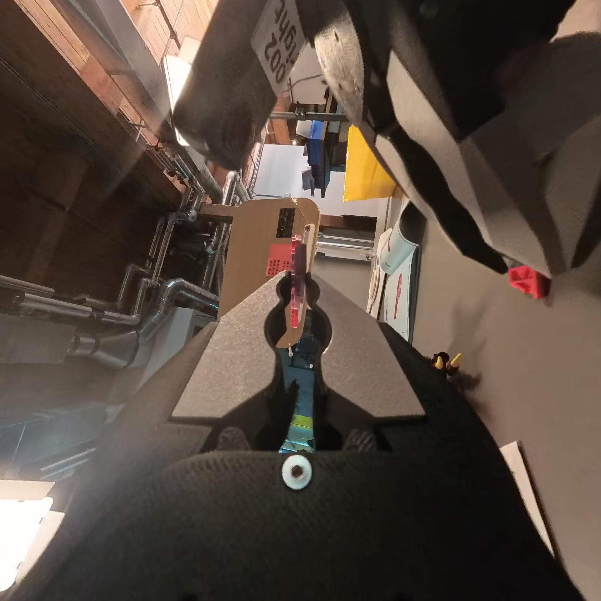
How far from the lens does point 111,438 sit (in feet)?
0.194

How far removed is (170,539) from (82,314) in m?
2.746

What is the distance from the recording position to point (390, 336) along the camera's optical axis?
0.090 m

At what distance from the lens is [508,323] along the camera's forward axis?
0.127 metres

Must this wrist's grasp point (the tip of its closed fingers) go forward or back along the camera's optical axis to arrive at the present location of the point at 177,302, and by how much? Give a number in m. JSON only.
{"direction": "forward", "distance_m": 3.291}

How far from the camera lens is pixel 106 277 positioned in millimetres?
2704

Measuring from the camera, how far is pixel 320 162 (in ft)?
7.641

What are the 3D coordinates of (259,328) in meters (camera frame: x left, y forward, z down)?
(0.015, 0.093, 0.010)

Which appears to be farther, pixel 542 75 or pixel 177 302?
pixel 177 302

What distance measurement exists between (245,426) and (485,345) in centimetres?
14.1

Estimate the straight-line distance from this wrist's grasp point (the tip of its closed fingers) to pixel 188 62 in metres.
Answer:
0.912

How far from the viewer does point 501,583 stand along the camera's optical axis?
38mm

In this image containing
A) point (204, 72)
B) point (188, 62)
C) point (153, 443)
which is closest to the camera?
point (153, 443)

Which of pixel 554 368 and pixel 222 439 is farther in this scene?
pixel 554 368

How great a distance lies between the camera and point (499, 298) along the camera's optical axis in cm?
13.6

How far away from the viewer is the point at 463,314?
0.563ft

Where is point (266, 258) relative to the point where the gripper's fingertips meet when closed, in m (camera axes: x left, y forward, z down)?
(0.079, 0.442, -0.084)

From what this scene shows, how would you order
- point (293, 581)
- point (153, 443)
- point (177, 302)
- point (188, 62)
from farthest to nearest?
point (177, 302), point (188, 62), point (153, 443), point (293, 581)

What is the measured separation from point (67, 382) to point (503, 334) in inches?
130.12

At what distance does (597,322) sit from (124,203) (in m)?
3.465

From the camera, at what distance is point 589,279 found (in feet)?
0.293

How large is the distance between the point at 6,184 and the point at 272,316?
2.959 meters

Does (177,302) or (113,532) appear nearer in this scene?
(113,532)

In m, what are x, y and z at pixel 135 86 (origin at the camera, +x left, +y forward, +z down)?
(1.411, 2.158, -1.831)

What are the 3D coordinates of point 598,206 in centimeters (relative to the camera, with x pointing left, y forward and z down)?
(-10.7, 9.0, -3.4)

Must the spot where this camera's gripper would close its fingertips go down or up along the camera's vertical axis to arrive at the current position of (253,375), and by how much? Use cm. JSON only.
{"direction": "down", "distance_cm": 3.7}

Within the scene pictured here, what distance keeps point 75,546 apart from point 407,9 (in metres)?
0.147
